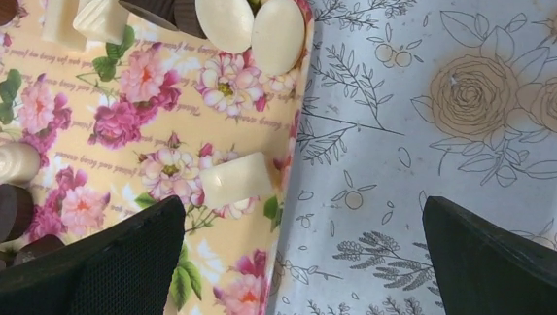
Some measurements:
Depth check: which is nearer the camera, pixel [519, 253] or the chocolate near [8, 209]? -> Pixel [519, 253]
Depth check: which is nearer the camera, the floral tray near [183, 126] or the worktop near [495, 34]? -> The worktop
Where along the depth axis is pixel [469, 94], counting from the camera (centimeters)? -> Around 19.5 centimeters
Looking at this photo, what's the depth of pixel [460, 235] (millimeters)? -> Around 113 millimeters
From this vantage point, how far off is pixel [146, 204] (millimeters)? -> Around 249 millimeters
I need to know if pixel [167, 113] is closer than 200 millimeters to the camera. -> No
